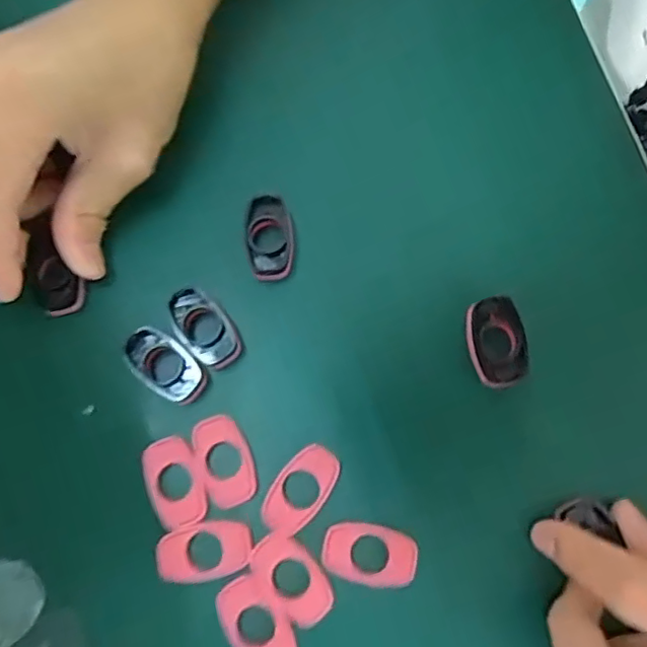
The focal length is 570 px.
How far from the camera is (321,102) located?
0.33 metres

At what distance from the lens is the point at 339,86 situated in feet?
1.09

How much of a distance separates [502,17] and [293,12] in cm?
12.7

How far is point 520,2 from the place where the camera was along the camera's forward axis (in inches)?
12.87

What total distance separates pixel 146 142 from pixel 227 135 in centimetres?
6.8

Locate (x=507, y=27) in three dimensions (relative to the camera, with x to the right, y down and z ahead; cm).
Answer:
(10.7, -17.2, 33.4)

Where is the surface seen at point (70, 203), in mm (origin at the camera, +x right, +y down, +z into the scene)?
(-93, -44, 212)

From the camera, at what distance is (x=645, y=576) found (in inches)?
6.36

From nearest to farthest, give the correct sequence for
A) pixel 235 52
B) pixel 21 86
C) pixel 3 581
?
pixel 21 86, pixel 3 581, pixel 235 52

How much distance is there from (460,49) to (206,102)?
0.567 feet

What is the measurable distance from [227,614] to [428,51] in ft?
1.02

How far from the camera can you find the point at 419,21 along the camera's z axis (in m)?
0.33

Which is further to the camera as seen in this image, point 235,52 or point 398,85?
point 398,85

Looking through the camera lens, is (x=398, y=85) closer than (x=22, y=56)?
No

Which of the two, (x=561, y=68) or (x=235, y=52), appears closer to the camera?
(x=235, y=52)

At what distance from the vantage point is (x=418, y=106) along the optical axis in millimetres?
354

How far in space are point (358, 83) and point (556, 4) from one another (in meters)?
0.12

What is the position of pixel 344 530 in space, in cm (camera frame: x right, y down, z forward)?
(0.7, 7.3, 20.3)

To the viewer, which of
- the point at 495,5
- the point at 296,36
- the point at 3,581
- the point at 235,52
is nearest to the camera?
the point at 3,581

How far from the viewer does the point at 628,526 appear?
190 millimetres

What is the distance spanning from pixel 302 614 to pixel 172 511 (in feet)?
0.19

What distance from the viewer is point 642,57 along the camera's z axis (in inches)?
9.34

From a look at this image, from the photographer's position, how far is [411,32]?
32.8 cm
